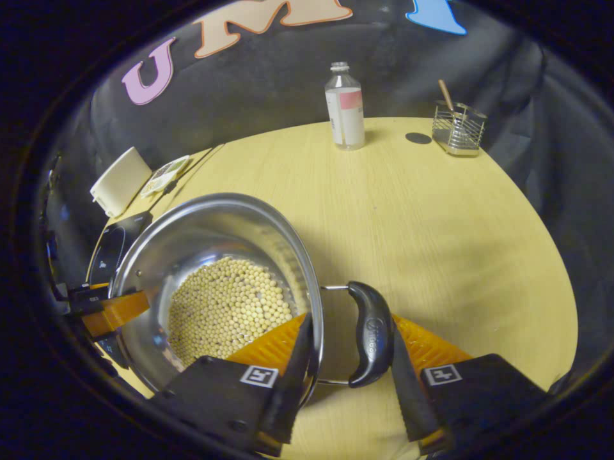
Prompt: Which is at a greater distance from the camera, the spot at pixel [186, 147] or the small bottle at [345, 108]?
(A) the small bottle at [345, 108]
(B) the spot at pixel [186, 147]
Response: B

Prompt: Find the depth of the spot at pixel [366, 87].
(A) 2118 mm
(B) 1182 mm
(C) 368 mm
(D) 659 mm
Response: C

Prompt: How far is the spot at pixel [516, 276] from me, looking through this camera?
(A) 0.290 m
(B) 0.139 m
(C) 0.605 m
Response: B

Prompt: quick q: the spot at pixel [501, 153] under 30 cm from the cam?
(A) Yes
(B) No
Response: B

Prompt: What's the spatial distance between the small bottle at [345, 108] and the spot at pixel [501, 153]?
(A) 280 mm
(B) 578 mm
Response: B

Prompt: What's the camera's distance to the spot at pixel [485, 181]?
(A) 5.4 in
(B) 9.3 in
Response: B

